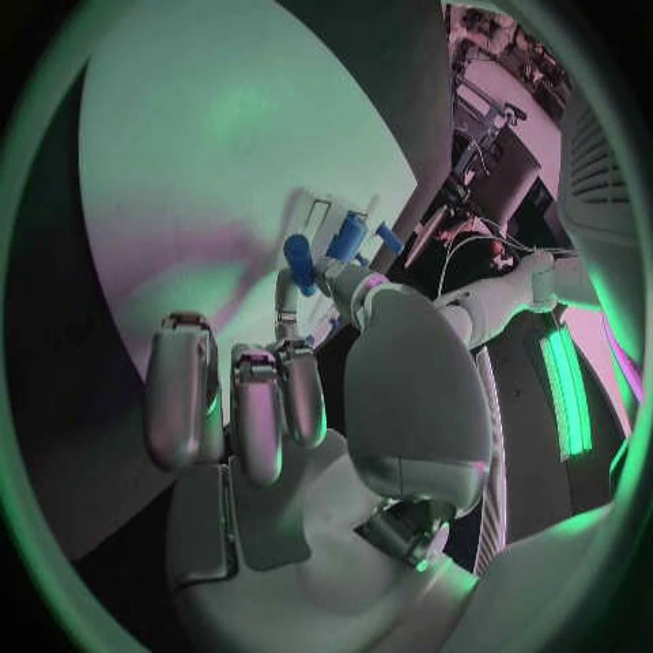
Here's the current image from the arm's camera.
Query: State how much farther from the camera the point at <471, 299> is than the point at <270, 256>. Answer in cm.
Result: Approximately 18.0 cm.
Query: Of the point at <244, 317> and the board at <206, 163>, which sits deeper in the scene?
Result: The point at <244, 317> is farther.
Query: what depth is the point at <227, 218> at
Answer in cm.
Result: Around 8.1 cm.
